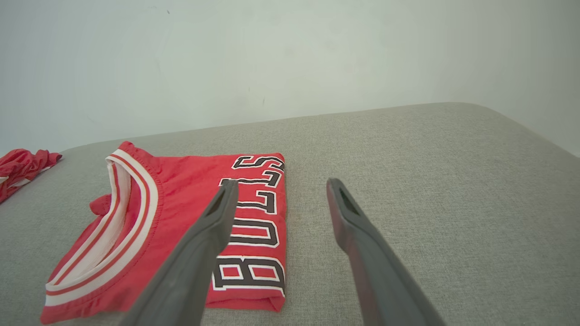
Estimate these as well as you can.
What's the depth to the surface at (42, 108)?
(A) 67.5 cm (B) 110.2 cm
A
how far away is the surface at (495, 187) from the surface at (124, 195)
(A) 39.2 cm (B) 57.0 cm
A
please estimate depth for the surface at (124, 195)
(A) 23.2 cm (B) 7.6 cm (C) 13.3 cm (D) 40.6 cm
A
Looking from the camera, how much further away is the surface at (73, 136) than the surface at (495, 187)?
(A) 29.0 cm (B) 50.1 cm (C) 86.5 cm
B
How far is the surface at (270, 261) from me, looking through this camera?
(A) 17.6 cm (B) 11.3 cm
A
